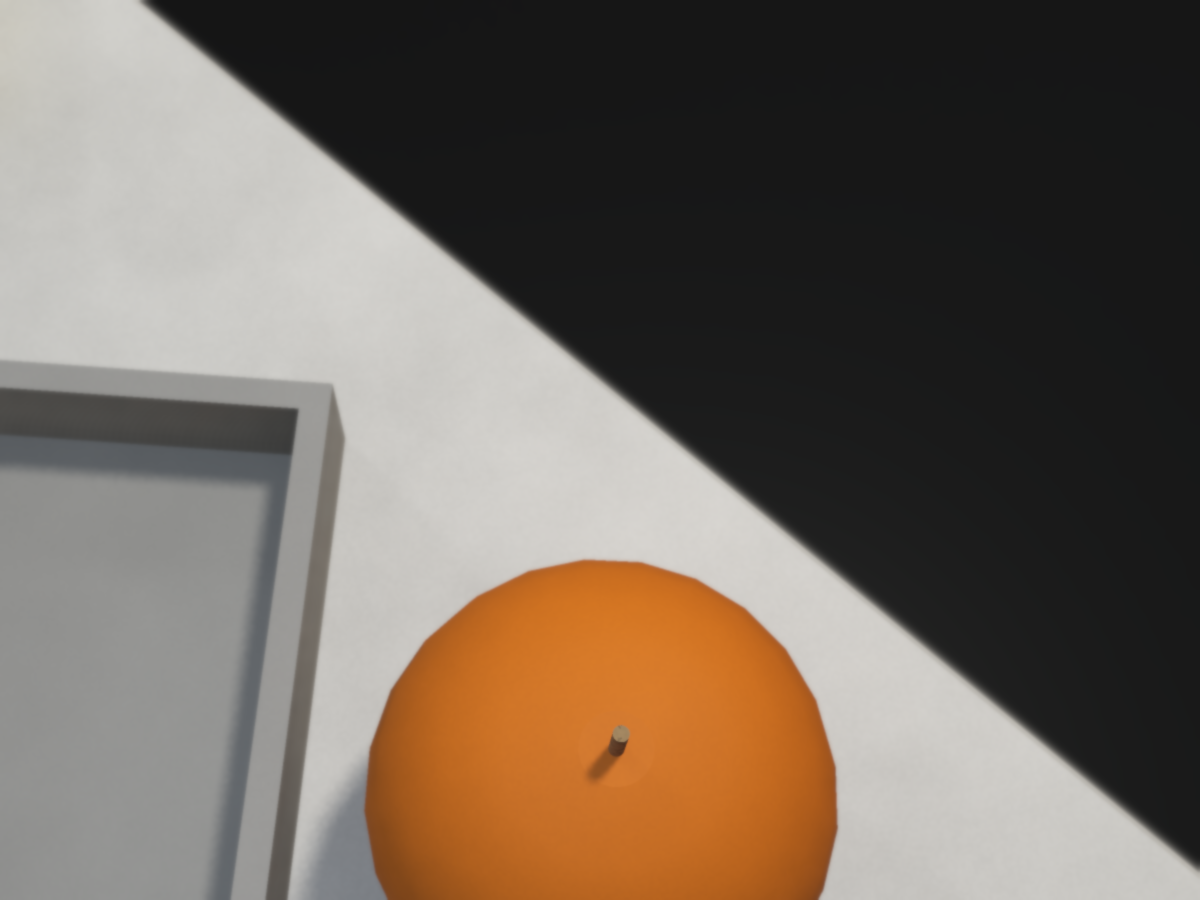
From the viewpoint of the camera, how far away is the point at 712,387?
4.273 feet

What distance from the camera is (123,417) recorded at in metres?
0.315

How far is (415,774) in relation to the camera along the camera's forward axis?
246 millimetres

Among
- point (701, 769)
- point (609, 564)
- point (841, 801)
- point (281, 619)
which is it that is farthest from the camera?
point (841, 801)

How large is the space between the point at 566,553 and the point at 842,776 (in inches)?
2.83

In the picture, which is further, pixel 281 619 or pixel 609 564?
pixel 281 619

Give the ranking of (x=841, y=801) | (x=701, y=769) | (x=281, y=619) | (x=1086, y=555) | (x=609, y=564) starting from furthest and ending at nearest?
(x=1086, y=555) > (x=841, y=801) > (x=281, y=619) > (x=609, y=564) > (x=701, y=769)

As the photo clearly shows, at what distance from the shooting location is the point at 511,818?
0.235 m

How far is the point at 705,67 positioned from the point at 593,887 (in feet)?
4.158

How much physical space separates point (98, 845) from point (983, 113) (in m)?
1.272

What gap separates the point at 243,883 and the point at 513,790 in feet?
0.213

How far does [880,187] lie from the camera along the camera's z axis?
4.554 feet

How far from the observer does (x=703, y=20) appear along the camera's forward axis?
1447mm

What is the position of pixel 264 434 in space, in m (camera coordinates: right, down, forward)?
(-0.068, -0.003, 0.320)

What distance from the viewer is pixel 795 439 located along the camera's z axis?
1.288 m

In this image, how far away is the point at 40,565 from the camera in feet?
1.039

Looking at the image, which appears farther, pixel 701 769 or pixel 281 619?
pixel 281 619

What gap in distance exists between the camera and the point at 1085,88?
144.3cm

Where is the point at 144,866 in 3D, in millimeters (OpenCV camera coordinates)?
(-86, 78, 295)

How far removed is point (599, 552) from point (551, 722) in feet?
0.300

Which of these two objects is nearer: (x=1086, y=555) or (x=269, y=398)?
(x=269, y=398)

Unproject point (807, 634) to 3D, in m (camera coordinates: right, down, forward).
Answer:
(0.043, 0.038, 0.324)
